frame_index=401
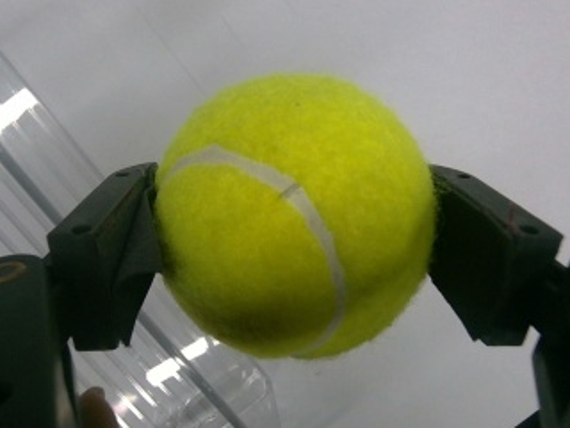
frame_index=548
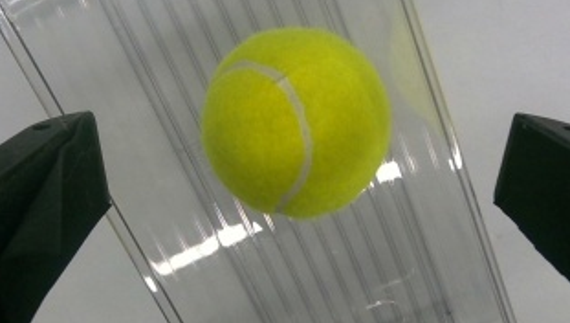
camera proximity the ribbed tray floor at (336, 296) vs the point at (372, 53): the point at (372, 53)
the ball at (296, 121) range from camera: 121 mm
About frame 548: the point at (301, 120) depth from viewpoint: 121 mm
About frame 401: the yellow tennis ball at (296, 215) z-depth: 60 mm
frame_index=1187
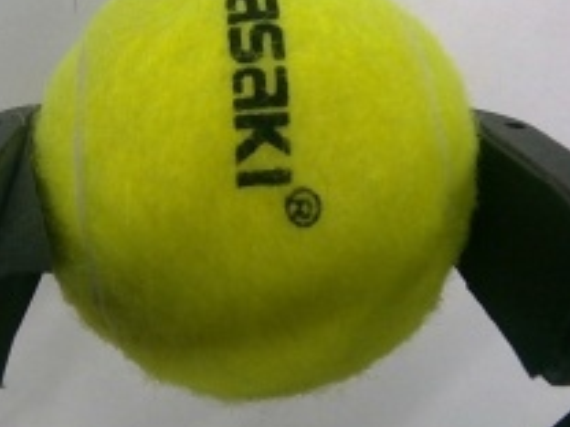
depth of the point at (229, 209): 63 mm
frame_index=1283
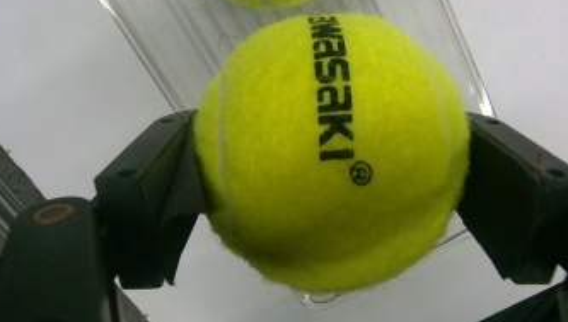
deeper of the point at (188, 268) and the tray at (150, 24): the point at (188, 268)
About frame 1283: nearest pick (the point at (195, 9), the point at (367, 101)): the point at (367, 101)
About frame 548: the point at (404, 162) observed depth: 189 mm
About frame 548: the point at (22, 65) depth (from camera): 169 mm
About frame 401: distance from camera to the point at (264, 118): 66 mm
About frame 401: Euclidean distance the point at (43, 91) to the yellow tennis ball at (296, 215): 176 mm
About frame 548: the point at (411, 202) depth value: 194 mm
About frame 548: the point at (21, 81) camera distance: 171 mm
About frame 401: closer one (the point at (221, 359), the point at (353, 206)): the point at (353, 206)
